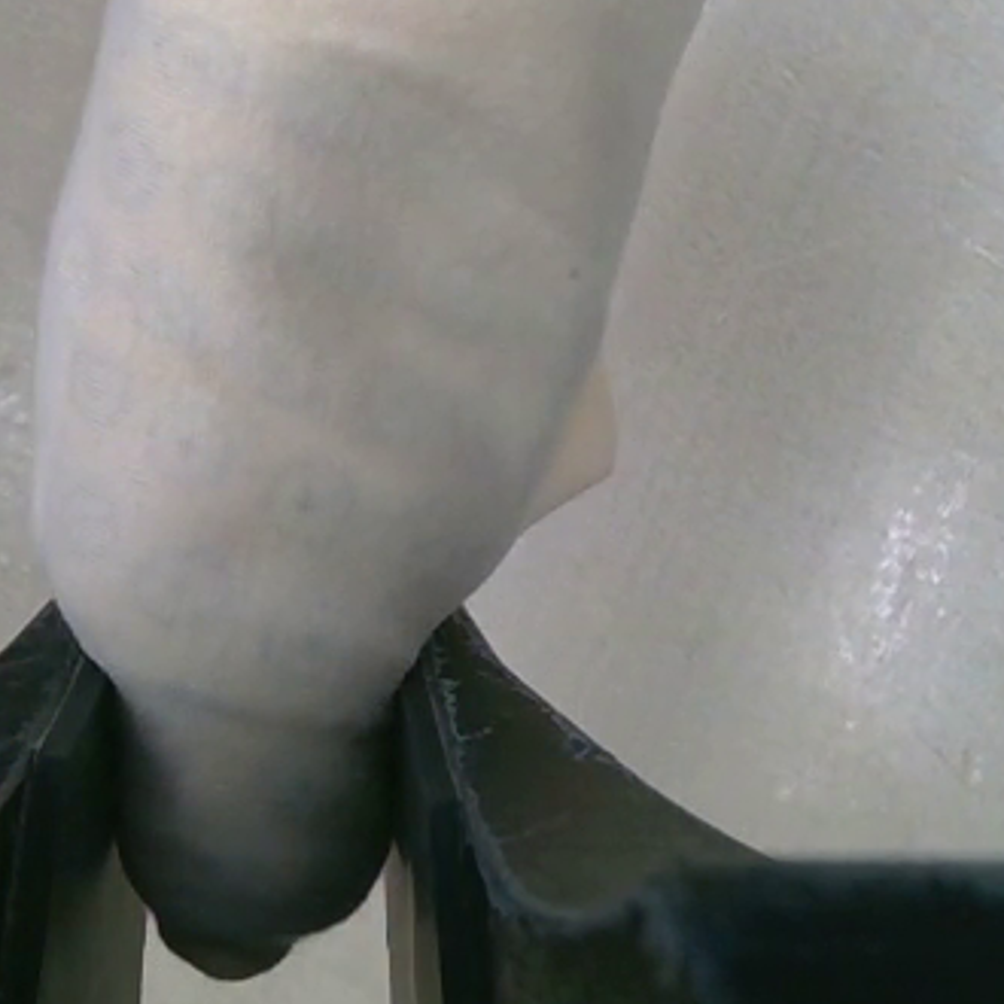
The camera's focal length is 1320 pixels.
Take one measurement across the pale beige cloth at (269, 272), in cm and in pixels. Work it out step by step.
Real size ≈ 4.5 cm
Edge pixels: (55, 224), (598, 348)
Size in the image = √((598 − 55)² + (348 − 224)²) = 557 px
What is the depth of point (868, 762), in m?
0.260
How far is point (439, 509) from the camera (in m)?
0.105
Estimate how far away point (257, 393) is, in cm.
10.0
